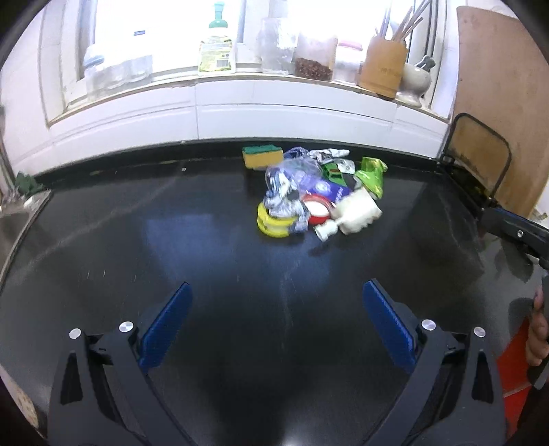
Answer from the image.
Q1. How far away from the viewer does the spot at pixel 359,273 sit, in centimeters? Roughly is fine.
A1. In camera coordinates, the spot at pixel 359,273 has a depth of 24 centimeters.

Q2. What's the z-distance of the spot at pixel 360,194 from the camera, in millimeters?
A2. From where the picture was taken, the spot at pixel 360,194 is about 293 millimeters away.

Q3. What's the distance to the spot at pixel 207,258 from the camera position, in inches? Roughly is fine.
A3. The spot at pixel 207,258 lies at roughly 9 inches from the camera.

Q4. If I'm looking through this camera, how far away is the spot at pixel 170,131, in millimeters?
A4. The distance between the lens and the spot at pixel 170,131 is 370 millimeters.

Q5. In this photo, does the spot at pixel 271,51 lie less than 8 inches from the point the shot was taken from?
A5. No

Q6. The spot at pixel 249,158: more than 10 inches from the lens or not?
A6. Yes

